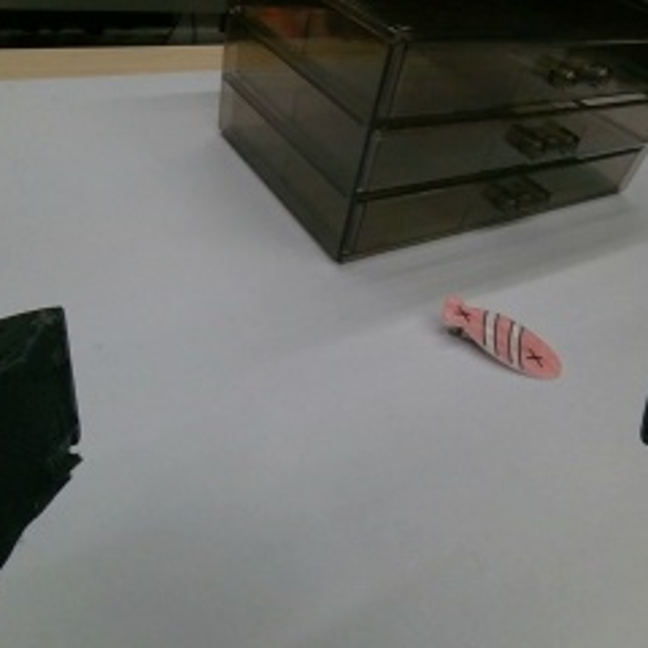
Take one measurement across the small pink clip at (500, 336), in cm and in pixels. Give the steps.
Real span ≈ 5.7 cm
Opposite edges: (446, 301), (557, 373)
Span in pixels = √((557 - 446)² + (373 - 301)²) = 132 px
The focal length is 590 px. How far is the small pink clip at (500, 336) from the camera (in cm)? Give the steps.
Depth = focal length × real span / span in pixels = 590 × 5.7 / 132 = 25.5 cm
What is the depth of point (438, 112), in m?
0.246
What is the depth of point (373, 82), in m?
0.225
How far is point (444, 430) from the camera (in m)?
0.220
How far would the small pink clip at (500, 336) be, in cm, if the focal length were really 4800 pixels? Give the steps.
Depth = focal length × real span / span in pixels = 4800 × 5.7 / 132 = 207.3 cm
